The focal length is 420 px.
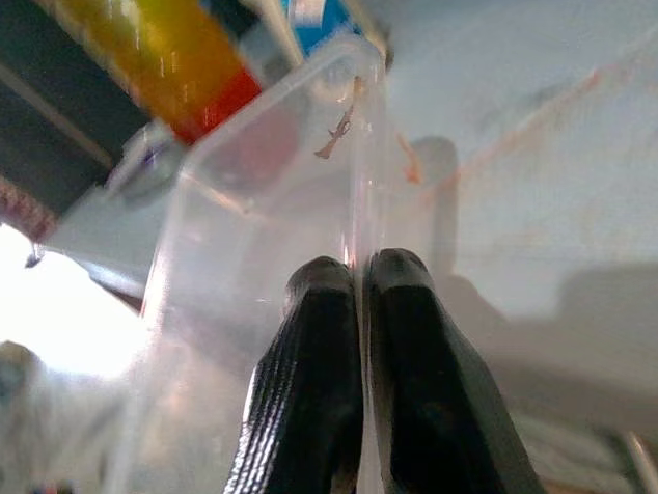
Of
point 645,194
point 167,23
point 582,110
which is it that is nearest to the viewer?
point 645,194

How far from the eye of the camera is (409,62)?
23.6cm

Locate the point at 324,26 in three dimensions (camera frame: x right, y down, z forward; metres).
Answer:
(-0.003, -0.125, 0.236)

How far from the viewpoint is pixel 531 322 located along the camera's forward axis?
0.11 m

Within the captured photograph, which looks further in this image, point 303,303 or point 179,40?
point 179,40

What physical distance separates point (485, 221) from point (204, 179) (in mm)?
114

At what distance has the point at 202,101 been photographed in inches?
8.74

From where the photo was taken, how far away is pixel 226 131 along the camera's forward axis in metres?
0.17

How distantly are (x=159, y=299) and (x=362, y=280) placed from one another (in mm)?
89

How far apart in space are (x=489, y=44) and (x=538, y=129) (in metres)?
0.08

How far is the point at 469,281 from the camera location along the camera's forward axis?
0.13 meters

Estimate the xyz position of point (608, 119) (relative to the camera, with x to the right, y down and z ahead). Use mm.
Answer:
(87, -40, 130)

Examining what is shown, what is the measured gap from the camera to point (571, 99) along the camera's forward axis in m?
0.14

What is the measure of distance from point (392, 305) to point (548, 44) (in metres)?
0.16

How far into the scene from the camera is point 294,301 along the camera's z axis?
0.256ft

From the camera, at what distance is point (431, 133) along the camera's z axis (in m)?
0.18

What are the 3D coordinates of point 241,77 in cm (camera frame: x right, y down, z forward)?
(-5.0, -9.7, 23.9)

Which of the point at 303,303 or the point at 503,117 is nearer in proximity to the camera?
the point at 303,303

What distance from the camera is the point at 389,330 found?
68 mm

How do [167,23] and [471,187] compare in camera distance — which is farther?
[167,23]

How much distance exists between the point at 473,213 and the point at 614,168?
41 mm

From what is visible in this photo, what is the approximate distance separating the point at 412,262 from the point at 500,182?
64mm

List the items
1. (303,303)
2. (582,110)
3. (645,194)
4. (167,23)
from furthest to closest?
1. (167,23)
2. (582,110)
3. (645,194)
4. (303,303)
